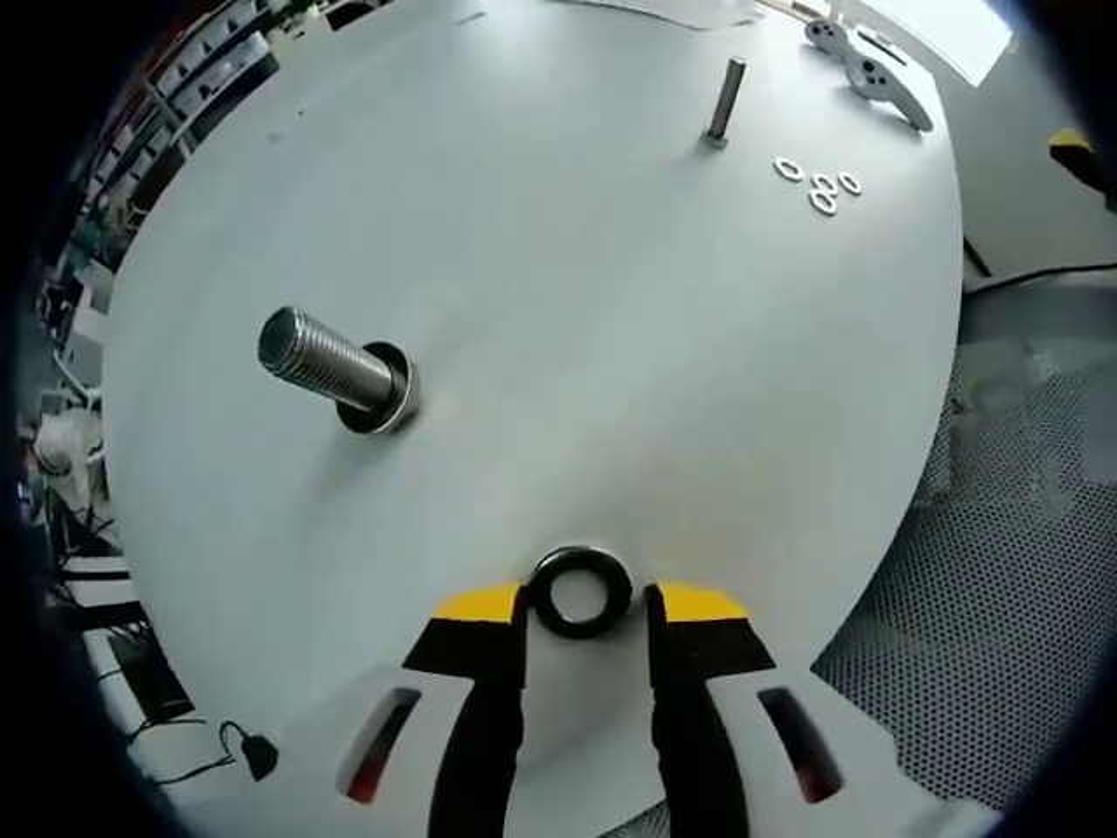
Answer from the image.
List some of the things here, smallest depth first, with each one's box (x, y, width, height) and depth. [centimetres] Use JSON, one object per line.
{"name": "large metal bolt", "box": [258, 307, 159, 126], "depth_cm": 10.8}
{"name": "small metal washer", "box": [808, 189, 30, 27], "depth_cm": 15.2}
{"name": "small metal washer", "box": [773, 157, 32, 26], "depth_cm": 15.7}

